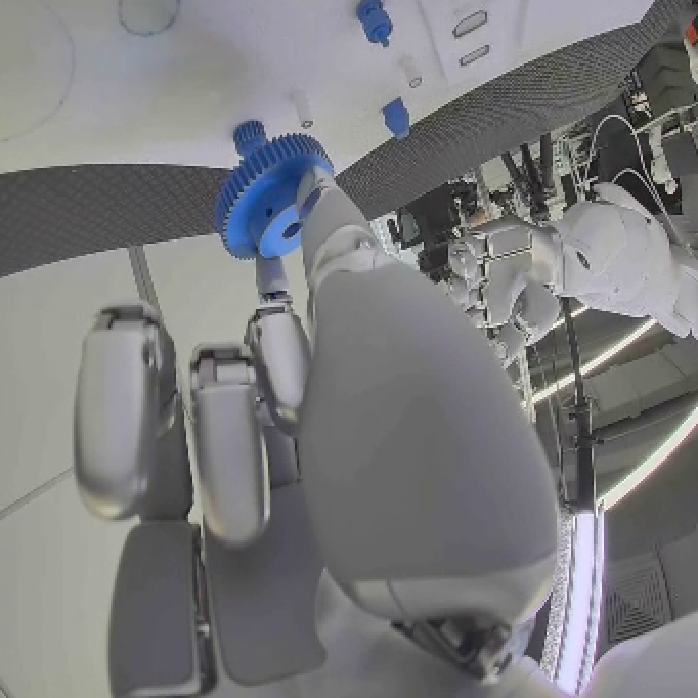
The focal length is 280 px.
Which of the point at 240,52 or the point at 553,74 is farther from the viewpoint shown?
the point at 553,74

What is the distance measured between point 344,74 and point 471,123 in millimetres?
249

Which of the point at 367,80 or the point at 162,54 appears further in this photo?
the point at 367,80

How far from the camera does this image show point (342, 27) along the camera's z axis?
108mm

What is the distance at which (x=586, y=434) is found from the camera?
1.842 ft

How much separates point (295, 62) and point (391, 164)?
10.61 inches

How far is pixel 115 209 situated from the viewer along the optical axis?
0.532ft

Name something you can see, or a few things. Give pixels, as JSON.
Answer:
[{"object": "gear", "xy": [273, 199]}]

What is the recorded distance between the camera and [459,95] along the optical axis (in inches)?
8.51

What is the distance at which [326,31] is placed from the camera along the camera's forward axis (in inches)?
4.20

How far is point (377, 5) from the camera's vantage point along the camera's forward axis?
95mm

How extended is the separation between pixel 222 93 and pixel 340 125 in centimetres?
11.8

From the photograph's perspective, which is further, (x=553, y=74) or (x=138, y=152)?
(x=553, y=74)

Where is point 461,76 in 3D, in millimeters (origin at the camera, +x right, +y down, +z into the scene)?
(95, -177, 173)

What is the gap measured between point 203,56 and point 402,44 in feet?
0.40

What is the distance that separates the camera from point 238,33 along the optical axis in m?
0.09

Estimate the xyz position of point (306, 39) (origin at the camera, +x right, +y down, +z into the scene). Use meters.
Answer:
(-0.022, -0.129, 0.107)

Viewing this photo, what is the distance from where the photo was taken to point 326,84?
150 millimetres
